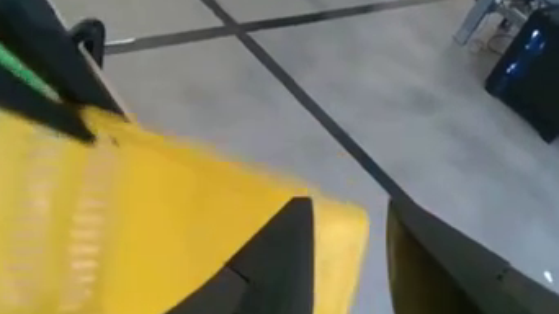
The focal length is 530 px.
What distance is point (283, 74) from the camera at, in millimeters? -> 2134 mm
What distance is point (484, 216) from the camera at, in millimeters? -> 1914 mm
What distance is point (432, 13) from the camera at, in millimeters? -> 3007 mm
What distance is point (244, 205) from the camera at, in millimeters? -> 145 mm
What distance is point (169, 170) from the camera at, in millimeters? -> 157 mm
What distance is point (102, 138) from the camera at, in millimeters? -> 168 mm
